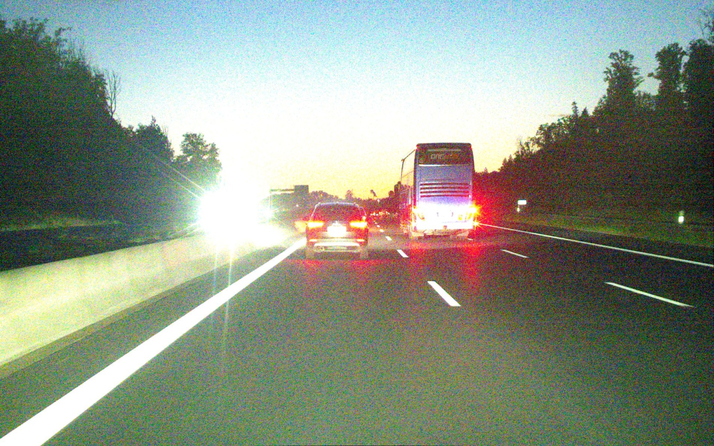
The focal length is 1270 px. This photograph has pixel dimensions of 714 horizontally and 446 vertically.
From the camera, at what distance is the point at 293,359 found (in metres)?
12.5

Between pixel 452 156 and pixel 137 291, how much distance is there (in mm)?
33127

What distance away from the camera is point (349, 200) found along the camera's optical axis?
34.7 meters

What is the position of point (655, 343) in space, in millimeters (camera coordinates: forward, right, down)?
(13916, 3285, 1362)

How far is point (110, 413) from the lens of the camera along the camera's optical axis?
9.06 m

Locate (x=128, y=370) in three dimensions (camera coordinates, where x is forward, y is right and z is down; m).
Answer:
(11.45, -2.03, 1.36)

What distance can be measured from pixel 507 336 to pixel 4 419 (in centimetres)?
705

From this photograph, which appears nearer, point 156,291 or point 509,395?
point 509,395

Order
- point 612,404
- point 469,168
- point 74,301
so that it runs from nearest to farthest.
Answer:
point 612,404 → point 74,301 → point 469,168

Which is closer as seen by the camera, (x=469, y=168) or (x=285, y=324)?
(x=285, y=324)

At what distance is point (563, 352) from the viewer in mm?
13044

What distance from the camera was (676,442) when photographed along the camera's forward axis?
822 centimetres

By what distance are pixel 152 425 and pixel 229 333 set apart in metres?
6.10

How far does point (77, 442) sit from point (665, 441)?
378 centimetres

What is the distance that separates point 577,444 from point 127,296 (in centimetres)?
1094

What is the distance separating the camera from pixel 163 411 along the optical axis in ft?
30.1

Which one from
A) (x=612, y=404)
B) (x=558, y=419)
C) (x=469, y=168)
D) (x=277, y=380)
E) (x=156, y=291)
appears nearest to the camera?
(x=558, y=419)

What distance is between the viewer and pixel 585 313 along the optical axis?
1768 cm

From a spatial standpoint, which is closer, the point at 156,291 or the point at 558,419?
the point at 558,419

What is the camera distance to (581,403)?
979 centimetres

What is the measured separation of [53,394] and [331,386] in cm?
226

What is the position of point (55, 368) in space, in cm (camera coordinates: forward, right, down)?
(1151, -270, 135)

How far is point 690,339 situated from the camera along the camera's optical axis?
14457mm
